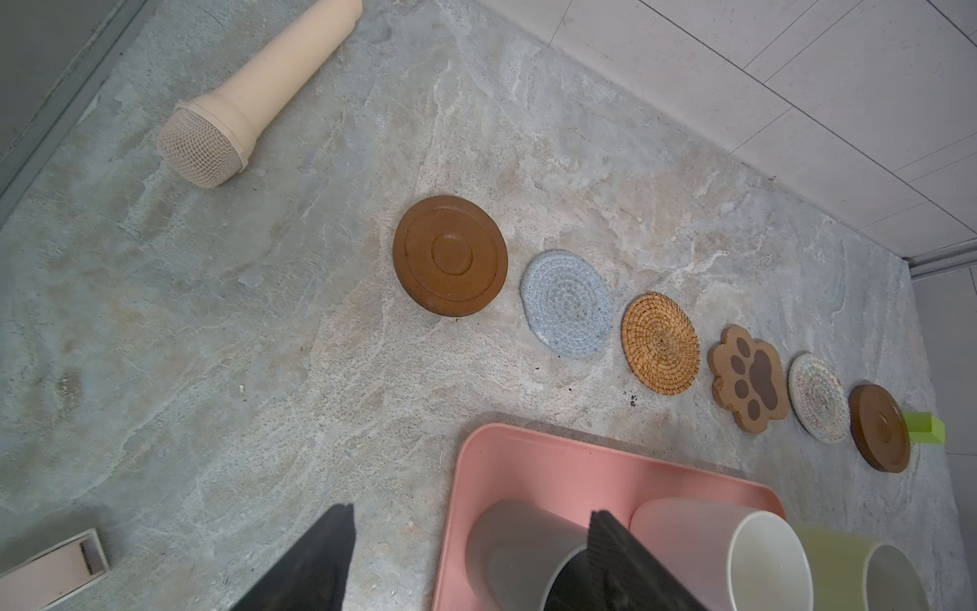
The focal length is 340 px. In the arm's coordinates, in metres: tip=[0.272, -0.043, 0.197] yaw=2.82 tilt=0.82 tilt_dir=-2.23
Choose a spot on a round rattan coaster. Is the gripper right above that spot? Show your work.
Round rattan coaster: pixel (659, 338)
Where the gripper would land: (393, 460)
Offset right in the picture ≈ 0.278 m
Offset up in the picture ≈ 0.111 m
Picture right, in the arm's axes = (cos(yaw), sin(yaw)) = (cos(2.82), sin(2.82)) = (-0.949, 0.316)
Picture up, in the arm's axes = (-sin(yaw), cos(yaw)) = (-0.316, -0.949)
Move = offset right × picture right + offset up × picture up = 0.278 × (-0.949, 0.316) + 0.111 × (-0.316, -0.949) = (-0.299, -0.017) m
Goal = tip + move = (0.272, -0.043) + (-0.299, -0.017) = (-0.027, -0.060) m
Length of the move = √((-0.299)² + (-0.017)²) = 0.299 m
Lined up (within 0.02 m)? 0.299 ≥ 0.02, so no
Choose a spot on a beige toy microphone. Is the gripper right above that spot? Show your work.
Beige toy microphone: pixel (215, 126)
Where the gripper would land: (393, 460)
Offset right in the picture ≈ -0.141 m
Offset up in the picture ≈ 0.211 m
Picture right, in the arm's axes = (cos(yaw), sin(yaw)) = (cos(2.82), sin(2.82)) = (-0.949, 0.316)
Picture up, in the arm's axes = (-sin(yaw), cos(yaw)) = (-0.316, -0.949)
Move = offset right × picture right + offset up × picture up = -0.141 × (-0.949, 0.316) + 0.211 × (-0.316, -0.949) = (0.067, -0.245) m
Goal = tip + move = (0.272, -0.043) + (0.067, -0.245) = (0.339, -0.288) m
Length of the move = √(0.067² + (-0.245)²) = 0.254 m
Lined up (within 0.02 m)? 0.254 ≥ 0.02, so no
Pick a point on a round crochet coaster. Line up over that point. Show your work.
Round crochet coaster: pixel (561, 289)
Where the gripper would land: (393, 460)
Offset right in the picture ≈ 0.156 m
Offset up in the picture ≈ 0.149 m
Picture right, in the arm's axes = (cos(yaw), sin(yaw)) = (cos(2.82), sin(2.82)) = (-0.949, 0.316)
Picture up, in the arm's axes = (-sin(yaw), cos(yaw)) = (-0.316, -0.949)
Move = offset right × picture right + offset up × picture up = 0.156 × (-0.949, 0.316) + 0.149 × (-0.316, -0.949) = (-0.195, -0.092) m
Goal = tip + move = (0.272, -0.043) + (-0.195, -0.092) = (0.077, -0.135) m
Length of the move = √((-0.195)² + (-0.092)²) = 0.216 m
Already lined up (within 0.02 m)? 0.216 ≥ 0.02, so no
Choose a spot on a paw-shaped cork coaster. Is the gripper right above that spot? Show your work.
Paw-shaped cork coaster: pixel (744, 361)
Where the gripper would land: (393, 460)
Offset right in the picture ≈ 0.403 m
Offset up in the picture ≈ 0.093 m
Picture right, in the arm's axes = (cos(yaw), sin(yaw)) = (cos(2.82), sin(2.82)) = (-0.949, 0.316)
Picture up, in the arm's axes = (-sin(yaw), cos(yaw)) = (-0.316, -0.949)
Move = offset right × picture right + offset up × picture up = 0.403 × (-0.949, 0.316) + 0.093 × (-0.316, -0.949) = (-0.412, 0.039) m
Goal = tip + move = (0.272, -0.043) + (-0.412, 0.039) = (-0.140, -0.004) m
Length of the move = √((-0.412)² + 0.039²) = 0.414 m
Lined up (within 0.02 m)? 0.414 ≥ 0.02, so no
